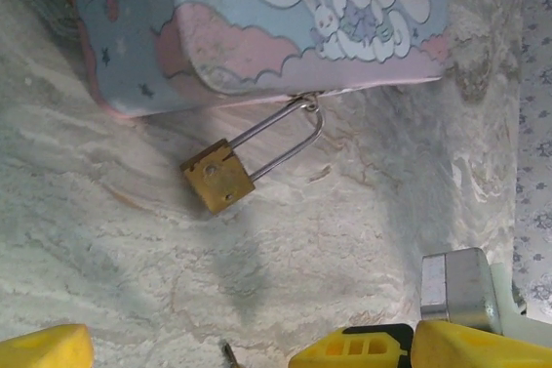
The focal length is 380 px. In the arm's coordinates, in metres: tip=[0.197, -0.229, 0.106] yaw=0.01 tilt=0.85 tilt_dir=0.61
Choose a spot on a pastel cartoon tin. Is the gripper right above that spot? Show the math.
Pastel cartoon tin: at (259, 23)
Going straight down, the gripper lands at: (100, 280)
Offset right in the image ≈ 0.018 m
Offset up in the image ≈ 0.088 m
Image right, in the arm's axes = (cos(yaw), sin(yaw)) = (cos(0.01), sin(0.01)) = (1.000, 0.010)
Image up, in the arm's axes = (-sin(yaw), cos(yaw)) = (-0.010, 1.000)
Move = offset right × image right + offset up × image up = 0.018 × (1.000, 0.010) + 0.088 × (-0.010, 1.000) = (0.017, 0.088) m
Target = tip + move = (0.197, -0.229) + (0.017, 0.088) = (0.214, -0.141) m
Length of the move = √(0.017² + 0.088²) = 0.090 m
Lined up (within 0.02 m)? 0.090 ≥ 0.02, so no
